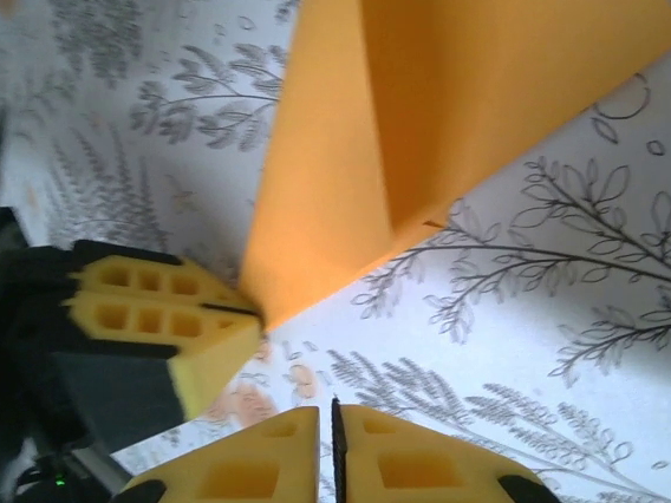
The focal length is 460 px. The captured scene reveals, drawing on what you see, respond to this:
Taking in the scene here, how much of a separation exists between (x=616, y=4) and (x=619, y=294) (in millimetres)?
57

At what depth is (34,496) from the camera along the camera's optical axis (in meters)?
0.376

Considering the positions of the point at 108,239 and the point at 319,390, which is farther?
the point at 108,239

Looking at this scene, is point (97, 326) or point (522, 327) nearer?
point (522, 327)

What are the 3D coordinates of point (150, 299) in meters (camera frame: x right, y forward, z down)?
(-0.063, 0.155, 0.016)

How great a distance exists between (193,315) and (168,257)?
30mm

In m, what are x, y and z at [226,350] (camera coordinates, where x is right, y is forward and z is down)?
(-0.038, 0.159, 0.034)

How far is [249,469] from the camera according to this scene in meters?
0.071

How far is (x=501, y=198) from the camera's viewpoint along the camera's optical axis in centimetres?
10.8

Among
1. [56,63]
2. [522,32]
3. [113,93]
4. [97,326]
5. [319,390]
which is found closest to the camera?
[522,32]

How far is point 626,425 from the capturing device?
0.104m

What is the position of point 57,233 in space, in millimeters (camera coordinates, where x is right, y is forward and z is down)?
(-180, 292, -12)

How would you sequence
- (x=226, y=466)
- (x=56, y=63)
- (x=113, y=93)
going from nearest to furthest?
(x=226, y=466), (x=113, y=93), (x=56, y=63)

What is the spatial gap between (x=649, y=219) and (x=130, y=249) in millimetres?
160

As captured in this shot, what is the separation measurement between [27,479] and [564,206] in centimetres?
48.1

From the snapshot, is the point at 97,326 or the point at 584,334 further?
the point at 97,326

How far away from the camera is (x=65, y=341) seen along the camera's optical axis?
0.131 meters

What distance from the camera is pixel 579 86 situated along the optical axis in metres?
0.092

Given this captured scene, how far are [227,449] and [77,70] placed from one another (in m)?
0.220

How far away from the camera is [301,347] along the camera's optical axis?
167 millimetres

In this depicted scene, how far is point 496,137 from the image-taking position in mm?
104

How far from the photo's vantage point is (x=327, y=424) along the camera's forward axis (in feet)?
0.558

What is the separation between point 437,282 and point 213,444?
0.073m
